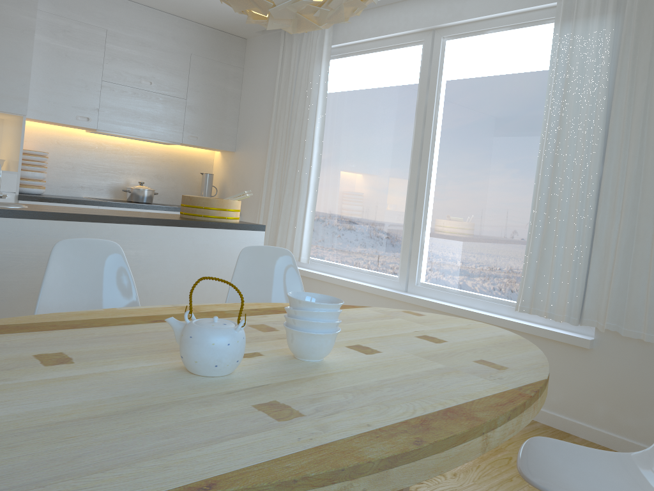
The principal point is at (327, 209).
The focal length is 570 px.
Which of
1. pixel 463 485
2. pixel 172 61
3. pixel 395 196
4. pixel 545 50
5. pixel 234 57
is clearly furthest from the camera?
pixel 234 57

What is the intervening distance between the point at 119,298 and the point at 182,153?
12.3 feet

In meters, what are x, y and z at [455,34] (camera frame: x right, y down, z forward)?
(0.90, -1.23, 3.97)

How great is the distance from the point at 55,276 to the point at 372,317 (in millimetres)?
1174

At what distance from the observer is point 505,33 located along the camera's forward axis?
371cm

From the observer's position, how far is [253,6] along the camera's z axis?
1473 mm

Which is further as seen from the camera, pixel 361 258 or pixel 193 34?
pixel 193 34

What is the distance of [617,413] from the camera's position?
9.75ft

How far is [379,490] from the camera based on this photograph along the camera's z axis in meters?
0.93

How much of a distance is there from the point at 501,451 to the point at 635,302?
3.33 feet

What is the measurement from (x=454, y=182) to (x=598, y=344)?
4.55ft

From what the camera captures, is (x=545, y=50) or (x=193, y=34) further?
(x=193, y=34)

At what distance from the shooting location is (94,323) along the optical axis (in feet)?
5.22

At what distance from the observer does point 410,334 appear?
189 centimetres

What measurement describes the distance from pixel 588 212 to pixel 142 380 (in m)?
2.61

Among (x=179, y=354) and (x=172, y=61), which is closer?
(x=179, y=354)

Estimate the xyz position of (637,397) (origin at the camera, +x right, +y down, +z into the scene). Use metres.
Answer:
(1.60, 0.96, 2.91)

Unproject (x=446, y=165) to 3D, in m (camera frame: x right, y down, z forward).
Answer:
(0.84, -0.31, 3.98)

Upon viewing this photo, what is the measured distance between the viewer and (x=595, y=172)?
304 cm

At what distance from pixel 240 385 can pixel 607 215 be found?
2.49 meters

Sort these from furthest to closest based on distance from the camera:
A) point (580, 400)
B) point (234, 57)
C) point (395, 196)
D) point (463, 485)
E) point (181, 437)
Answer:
point (234, 57), point (395, 196), point (580, 400), point (463, 485), point (181, 437)

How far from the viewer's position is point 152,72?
5.11m

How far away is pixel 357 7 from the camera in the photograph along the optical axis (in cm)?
151
